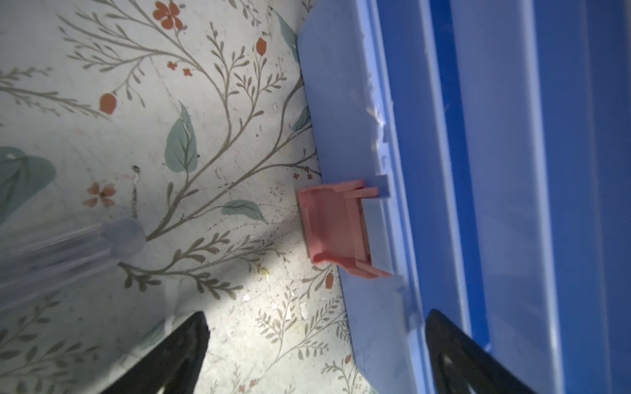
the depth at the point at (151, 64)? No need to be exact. About 11 centimeters.
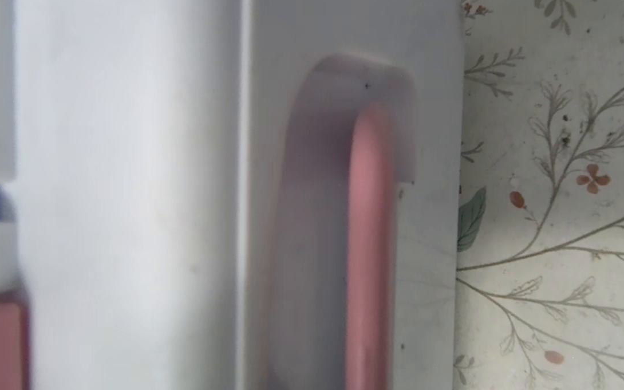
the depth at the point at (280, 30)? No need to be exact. About 7 centimeters.
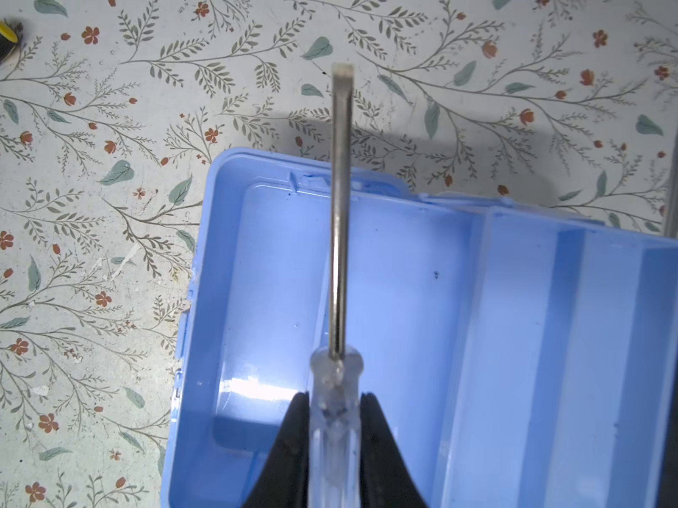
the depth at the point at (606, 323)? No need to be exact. About 17 centimeters.
